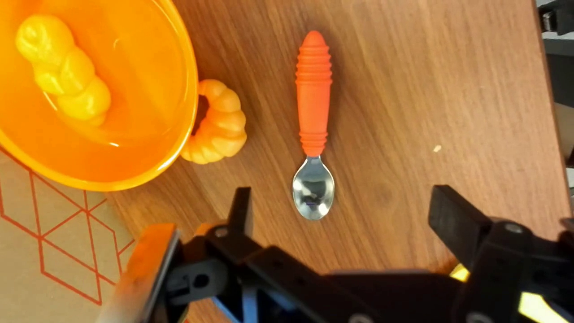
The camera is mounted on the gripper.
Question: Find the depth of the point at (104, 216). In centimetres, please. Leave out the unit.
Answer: 30.5

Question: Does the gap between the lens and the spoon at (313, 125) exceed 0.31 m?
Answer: No.

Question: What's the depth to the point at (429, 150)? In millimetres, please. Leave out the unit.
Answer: 242

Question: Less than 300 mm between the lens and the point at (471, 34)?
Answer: Yes.

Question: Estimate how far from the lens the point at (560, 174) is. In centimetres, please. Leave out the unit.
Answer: 23.6

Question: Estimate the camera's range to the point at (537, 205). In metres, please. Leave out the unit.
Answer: 0.247

